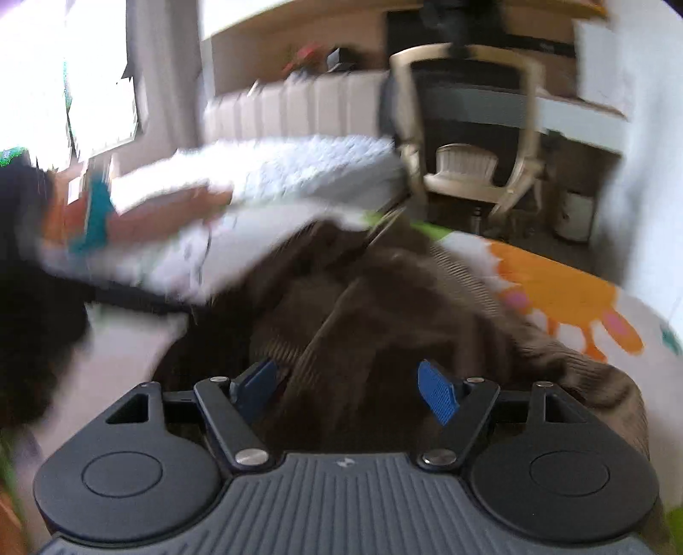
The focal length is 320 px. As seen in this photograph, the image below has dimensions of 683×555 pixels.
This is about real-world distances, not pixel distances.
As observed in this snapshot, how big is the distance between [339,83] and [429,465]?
63.71 inches

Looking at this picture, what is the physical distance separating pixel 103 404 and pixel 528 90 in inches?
43.56

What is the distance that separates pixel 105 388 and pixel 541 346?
1.247ft

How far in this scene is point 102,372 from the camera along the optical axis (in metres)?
0.248

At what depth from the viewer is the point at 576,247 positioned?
147.3 cm

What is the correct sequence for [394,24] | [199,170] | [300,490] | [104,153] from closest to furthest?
[300,490]
[199,170]
[394,24]
[104,153]

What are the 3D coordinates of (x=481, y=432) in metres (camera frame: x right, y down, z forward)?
(0.032, 0.034, 0.064)

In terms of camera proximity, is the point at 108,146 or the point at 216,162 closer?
the point at 216,162

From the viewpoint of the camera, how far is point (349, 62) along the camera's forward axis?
5.363ft

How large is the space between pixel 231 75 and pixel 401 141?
163.8 centimetres

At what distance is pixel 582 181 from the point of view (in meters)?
1.344

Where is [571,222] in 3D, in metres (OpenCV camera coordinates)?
(1.296, -0.378, 1.453)

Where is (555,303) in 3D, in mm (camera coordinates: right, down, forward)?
(203, 15, 259)

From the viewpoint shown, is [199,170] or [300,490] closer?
[300,490]

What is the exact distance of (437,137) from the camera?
0.944 metres

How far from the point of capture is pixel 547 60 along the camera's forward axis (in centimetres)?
114.6

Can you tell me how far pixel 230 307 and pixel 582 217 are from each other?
1916mm

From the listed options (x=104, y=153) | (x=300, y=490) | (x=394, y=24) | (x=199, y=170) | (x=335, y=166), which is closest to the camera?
(x=300, y=490)

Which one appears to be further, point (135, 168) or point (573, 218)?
point (135, 168)

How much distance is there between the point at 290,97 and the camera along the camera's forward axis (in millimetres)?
1450

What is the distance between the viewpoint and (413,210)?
1079 millimetres

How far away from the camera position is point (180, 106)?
6.904ft

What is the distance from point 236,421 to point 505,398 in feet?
0.235
